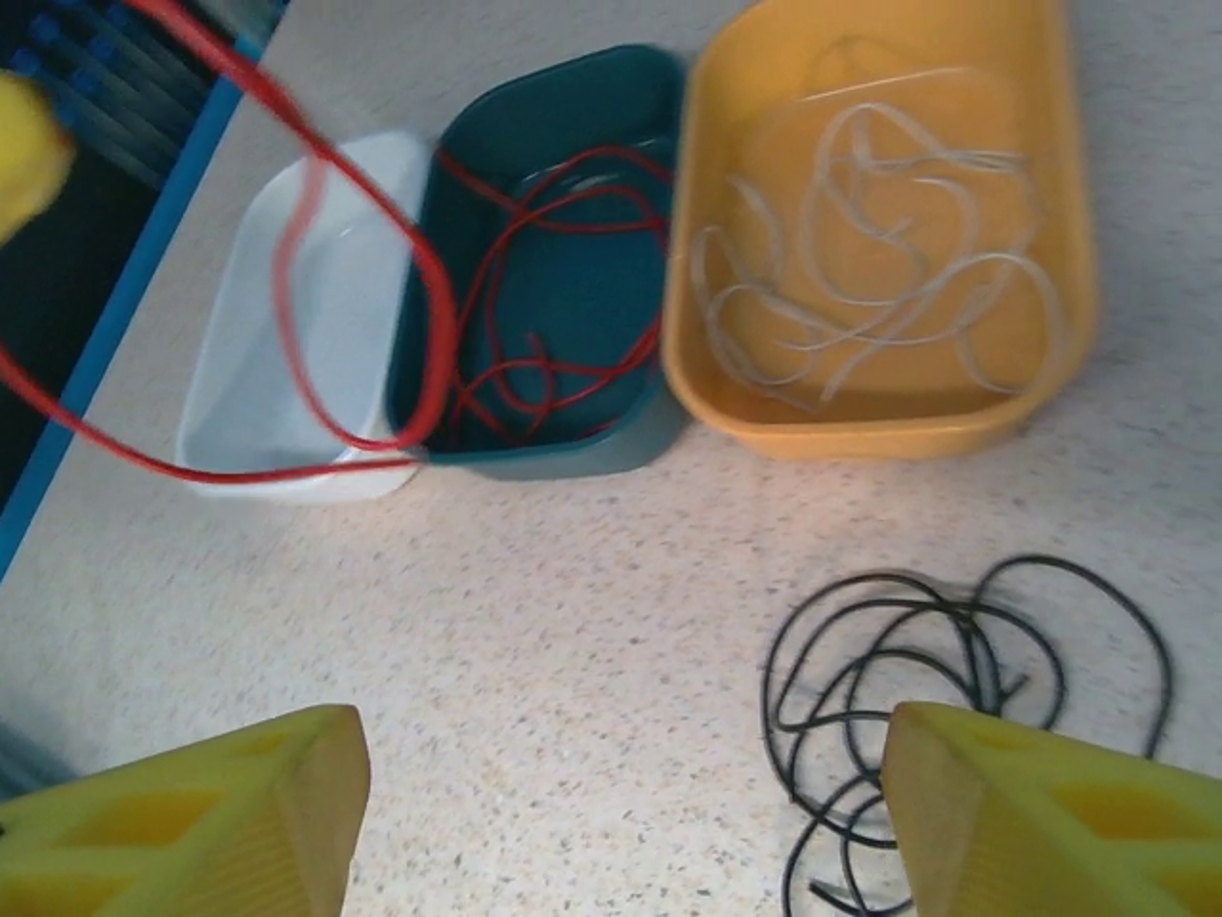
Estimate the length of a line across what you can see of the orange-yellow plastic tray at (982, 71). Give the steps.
Actual size ≈ 16.7 cm
Edges: (673, 229), (1091, 229)
Apparent size = 1091 - 673 = 418 px
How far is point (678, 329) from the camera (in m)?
0.329
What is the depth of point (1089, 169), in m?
0.347
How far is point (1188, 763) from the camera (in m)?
0.260
